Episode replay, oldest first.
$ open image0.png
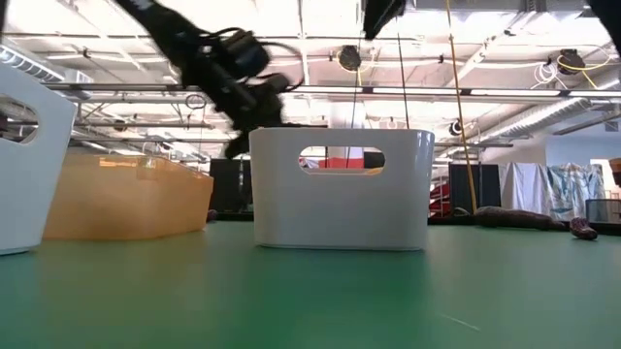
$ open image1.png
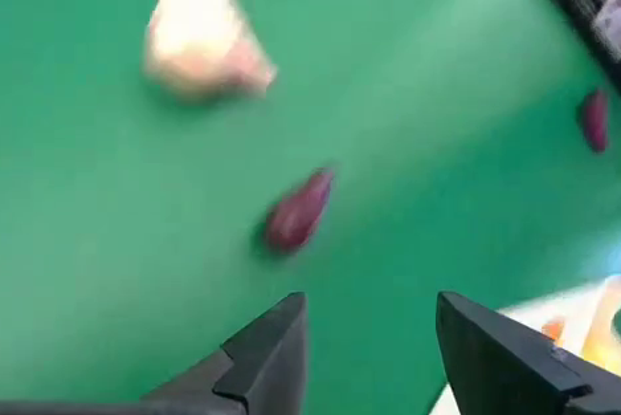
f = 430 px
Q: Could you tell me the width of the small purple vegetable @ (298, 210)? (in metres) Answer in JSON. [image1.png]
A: {"result_m": 0.023}
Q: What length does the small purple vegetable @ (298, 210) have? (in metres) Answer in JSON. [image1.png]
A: {"result_m": 0.044}
